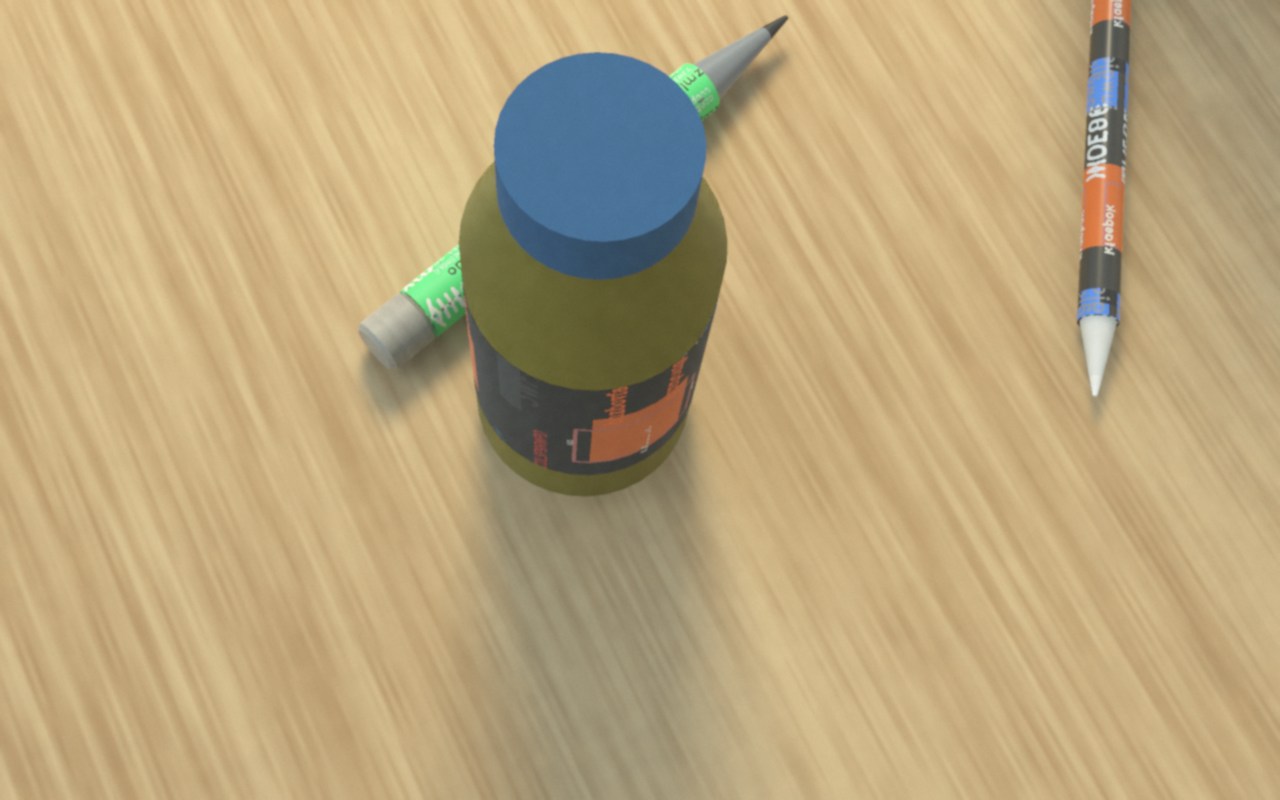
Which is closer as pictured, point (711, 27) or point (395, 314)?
point (395, 314)

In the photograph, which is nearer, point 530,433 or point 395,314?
point 530,433

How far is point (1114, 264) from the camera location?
0.329 meters

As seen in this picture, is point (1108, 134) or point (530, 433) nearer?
point (530, 433)

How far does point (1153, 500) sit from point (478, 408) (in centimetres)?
13.7

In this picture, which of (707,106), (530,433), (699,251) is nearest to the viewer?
(699,251)

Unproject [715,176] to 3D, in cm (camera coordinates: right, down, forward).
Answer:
(1.6, -4.8, 34.0)

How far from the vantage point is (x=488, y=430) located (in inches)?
12.19

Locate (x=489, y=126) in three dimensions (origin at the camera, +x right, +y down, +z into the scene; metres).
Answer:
(-0.032, -0.059, 0.341)

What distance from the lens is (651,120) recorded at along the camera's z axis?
225mm

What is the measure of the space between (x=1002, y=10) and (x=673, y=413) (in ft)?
0.451

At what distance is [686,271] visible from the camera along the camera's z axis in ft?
0.790

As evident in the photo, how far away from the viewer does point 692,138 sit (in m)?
0.225

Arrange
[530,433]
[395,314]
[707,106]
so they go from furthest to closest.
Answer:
[707,106] > [395,314] > [530,433]

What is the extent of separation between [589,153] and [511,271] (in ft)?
0.082

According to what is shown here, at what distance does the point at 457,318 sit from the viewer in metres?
0.320

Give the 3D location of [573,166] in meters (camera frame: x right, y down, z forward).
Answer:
(-0.009, -0.033, 0.222)

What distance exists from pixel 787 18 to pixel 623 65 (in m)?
0.129

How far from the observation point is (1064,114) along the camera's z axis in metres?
0.350

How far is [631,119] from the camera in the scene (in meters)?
0.225

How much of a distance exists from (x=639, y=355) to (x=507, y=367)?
0.084 feet

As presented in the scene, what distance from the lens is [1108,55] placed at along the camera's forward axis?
1.135 ft

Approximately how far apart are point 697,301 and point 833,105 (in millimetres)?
117
